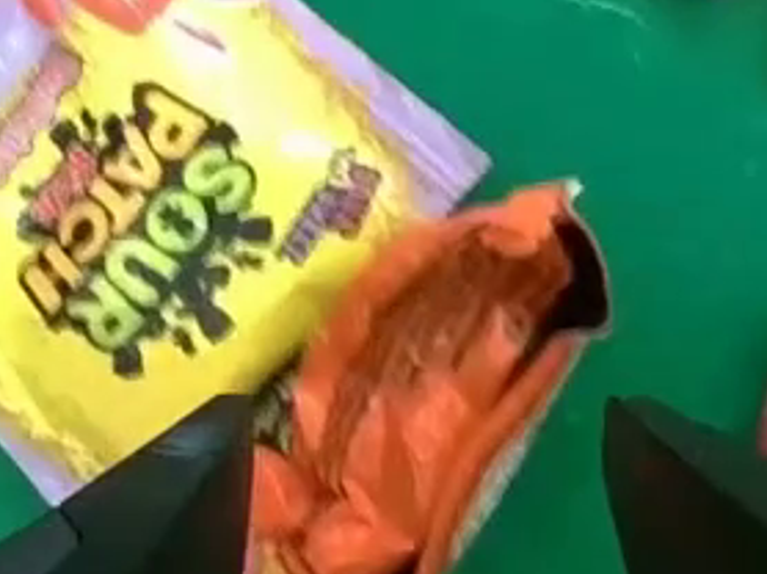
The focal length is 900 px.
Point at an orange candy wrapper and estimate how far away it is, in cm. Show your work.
Position in the image: (412, 396)
Opposite edges: (301, 352), (507, 480)
Size in the image = sqrt((507 - 301)**2 + (480 - 352)**2) = 243 px
True size ~ 3.5 cm
Depth = focal length * true size / size in the image = 900 * 3.5 / 243 = 13.0 cm
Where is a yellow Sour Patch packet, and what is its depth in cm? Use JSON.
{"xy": [108, 238], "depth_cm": 13.7}
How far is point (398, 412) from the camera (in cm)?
12.7
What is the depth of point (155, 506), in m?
0.074
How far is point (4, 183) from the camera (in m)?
0.140
